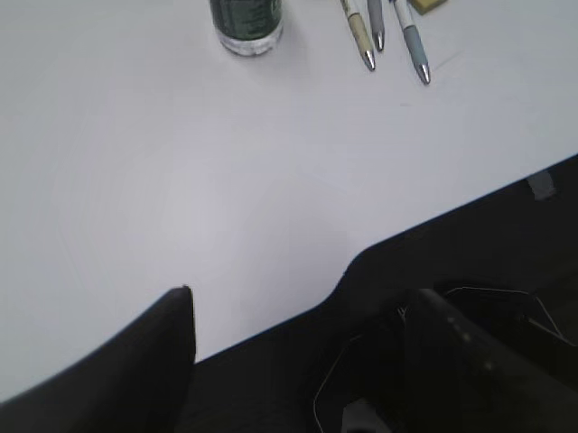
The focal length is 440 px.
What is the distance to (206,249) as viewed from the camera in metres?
0.335

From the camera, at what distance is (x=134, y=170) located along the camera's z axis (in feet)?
1.152

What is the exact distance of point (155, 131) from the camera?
0.361m

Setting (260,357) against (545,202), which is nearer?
(260,357)

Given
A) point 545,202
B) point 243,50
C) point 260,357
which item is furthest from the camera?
point 545,202

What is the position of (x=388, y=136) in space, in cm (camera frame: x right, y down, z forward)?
(8.2, -5.2, 36.5)

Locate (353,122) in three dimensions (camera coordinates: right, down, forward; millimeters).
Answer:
(53, -65, 368)

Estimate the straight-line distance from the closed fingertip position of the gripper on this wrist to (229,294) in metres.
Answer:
0.215

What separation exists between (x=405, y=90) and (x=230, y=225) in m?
0.186

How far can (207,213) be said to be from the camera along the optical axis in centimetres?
34.3

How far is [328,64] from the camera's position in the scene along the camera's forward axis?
1.253 feet

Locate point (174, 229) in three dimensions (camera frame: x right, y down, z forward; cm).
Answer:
(-8.7, 2.3, 33.9)

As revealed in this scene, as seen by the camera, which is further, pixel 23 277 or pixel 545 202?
pixel 545 202

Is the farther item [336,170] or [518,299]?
[518,299]

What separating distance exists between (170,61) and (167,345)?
327mm

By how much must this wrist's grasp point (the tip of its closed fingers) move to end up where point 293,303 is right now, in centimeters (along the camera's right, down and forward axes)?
(0.1, 4.1, 20.6)

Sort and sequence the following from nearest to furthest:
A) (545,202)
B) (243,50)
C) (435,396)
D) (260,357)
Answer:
(435,396), (243,50), (260,357), (545,202)

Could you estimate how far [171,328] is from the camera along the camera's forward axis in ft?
0.324

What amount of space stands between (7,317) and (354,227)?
0.851 ft

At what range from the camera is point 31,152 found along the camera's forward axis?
1.158 feet

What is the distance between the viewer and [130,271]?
0.329 meters

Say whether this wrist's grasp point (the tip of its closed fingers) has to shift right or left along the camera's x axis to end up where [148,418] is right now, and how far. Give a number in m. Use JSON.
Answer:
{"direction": "left", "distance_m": 0.030}

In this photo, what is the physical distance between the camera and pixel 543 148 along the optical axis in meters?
0.366

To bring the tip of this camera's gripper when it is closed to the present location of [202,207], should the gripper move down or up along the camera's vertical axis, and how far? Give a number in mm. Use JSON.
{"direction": "up", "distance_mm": 30}

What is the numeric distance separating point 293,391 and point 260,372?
3.36 inches

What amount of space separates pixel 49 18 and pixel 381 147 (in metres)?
0.306

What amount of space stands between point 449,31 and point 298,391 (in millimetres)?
857
